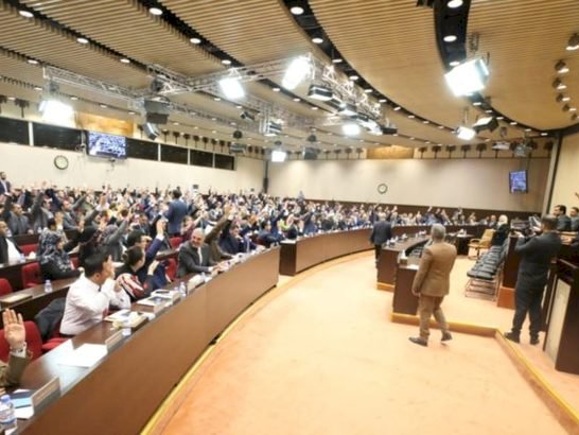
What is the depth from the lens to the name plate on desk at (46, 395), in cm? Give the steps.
Edge pixels: (32, 404), (60, 384)
Real size across the view ≈ 15.6 cm
Size in the image = √((60 - 32)² + (404 - 384)²) = 34 px
Focal length ≈ 340 px
Distance from the camera = focal length · real size / size in the image = 340 · 15.6 / 34 = 156.0 cm
